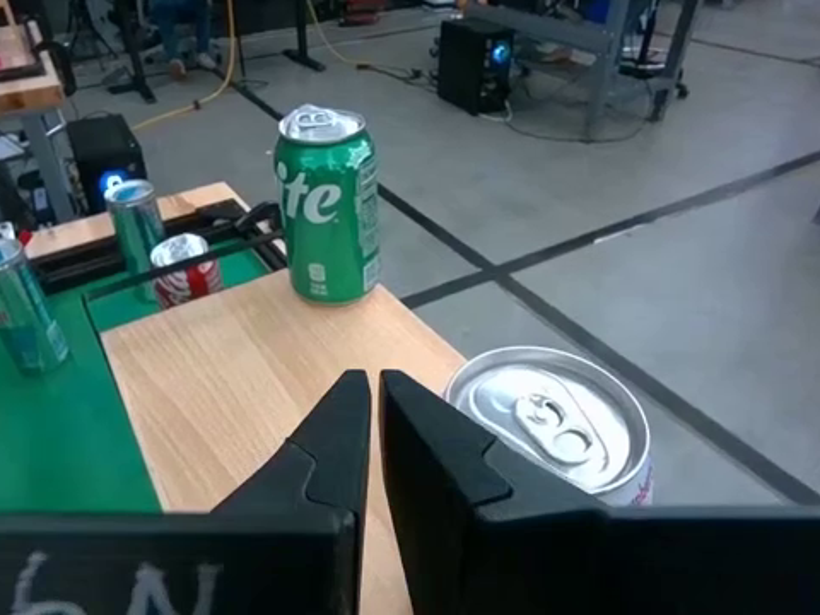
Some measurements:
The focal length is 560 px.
**Question:** Width across the green sprite can seen at <327, 164>, please. (Unit: inches)
**Answer:** Approximately 2.4 inches

**Question:** What would the green sprite can seen at <327, 164> measure tip to tip, in inches?
**Answer:** Approximately 5.0 inches

**Question:** Tell me the distance from the viewpoint to the green sprite can seen at <327, 164>. (Unit: inches)
**Answer:** Approximately 13.0 inches

